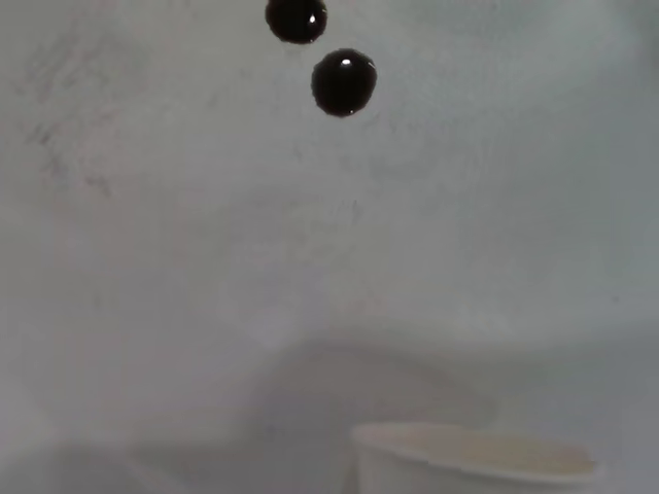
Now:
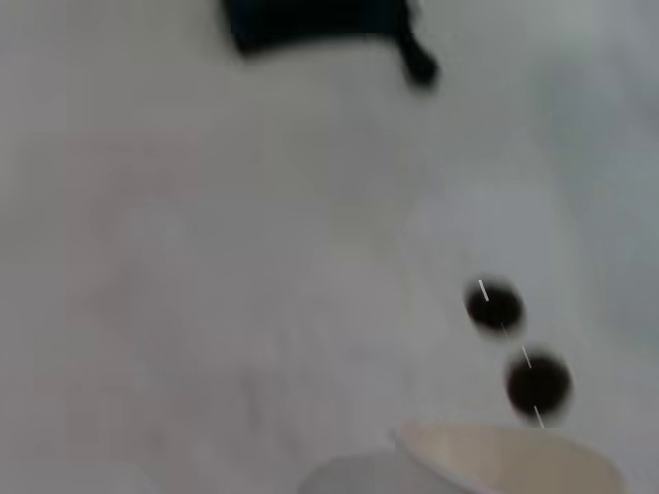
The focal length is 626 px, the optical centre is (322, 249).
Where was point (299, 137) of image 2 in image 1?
out of view
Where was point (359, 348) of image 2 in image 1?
[166, 89]
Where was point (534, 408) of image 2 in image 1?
[348, 112]
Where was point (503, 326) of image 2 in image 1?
[310, 38]
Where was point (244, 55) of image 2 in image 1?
out of view
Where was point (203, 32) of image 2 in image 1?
out of view
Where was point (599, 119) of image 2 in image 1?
out of view
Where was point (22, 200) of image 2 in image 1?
out of view
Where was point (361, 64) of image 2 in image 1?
out of view
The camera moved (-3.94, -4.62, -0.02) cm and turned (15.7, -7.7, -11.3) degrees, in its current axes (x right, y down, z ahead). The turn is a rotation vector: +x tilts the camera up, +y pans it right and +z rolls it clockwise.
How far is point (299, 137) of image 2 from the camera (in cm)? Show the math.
Match in image 1: out of view, so can't triangulate
Estimated depth: about 34.6 cm
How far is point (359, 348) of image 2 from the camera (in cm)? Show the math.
Match in image 1: (166, 89)
Lens distortion: small
Corrected for the turn = (166, 89) rotated by (-15.7, 7.7, 11.3) degrees = (273, 247)
Parallax in y = 247 - 348 = -101 px
Pixels from centre = 247 - 249 = -2 px
Depth = (focal length * move down - pixels from centre * move ahead) / parallax = (626 * (-4.62) - (-2) * (-0.02)) / (-101) = (-2892.12 - 0.04) / (-101) = -2892.16 / (-101) = 28.6 cm
